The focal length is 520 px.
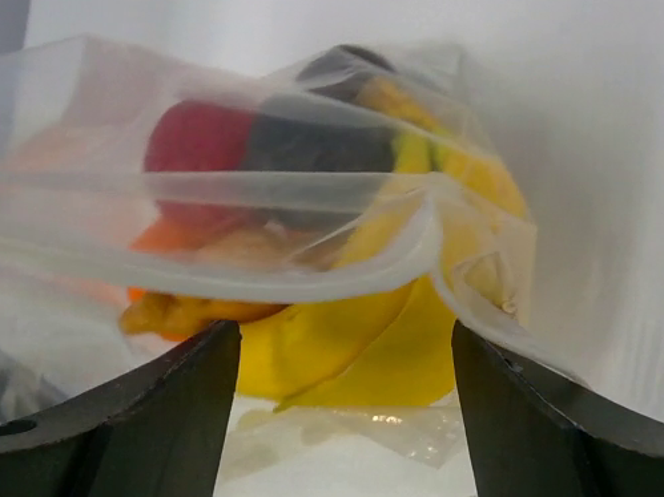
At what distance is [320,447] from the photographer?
29.8 cm

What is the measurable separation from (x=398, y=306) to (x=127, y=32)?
40.9cm

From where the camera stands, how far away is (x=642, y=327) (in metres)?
0.202

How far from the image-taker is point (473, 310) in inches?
5.92

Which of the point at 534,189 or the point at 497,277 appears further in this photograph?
the point at 534,189

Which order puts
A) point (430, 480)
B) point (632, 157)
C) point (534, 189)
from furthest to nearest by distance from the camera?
point (430, 480)
point (534, 189)
point (632, 157)

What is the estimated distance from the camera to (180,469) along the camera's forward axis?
0.326ft

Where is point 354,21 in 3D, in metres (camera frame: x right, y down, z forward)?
(0.013, -0.131, 0.304)

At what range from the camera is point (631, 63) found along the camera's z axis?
0.695 ft

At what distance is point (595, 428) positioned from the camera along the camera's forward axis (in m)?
0.072

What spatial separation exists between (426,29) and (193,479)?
24.6 centimetres

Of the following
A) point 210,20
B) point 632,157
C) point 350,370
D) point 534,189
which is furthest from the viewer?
point 210,20

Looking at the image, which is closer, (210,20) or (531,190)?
(531,190)

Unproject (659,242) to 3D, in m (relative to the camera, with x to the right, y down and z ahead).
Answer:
(0.131, -0.002, 0.200)

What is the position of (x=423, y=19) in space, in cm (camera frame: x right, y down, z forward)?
(4.9, -12.1, 27.5)

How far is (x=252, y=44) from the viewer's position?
0.355 m

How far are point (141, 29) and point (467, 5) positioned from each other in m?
0.293

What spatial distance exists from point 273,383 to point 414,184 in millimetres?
79

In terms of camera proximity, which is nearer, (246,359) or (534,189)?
(246,359)

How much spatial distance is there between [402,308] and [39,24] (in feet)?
1.890

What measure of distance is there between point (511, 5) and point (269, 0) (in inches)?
6.68

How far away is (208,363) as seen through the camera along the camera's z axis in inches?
4.65

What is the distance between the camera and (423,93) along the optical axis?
0.841 ft
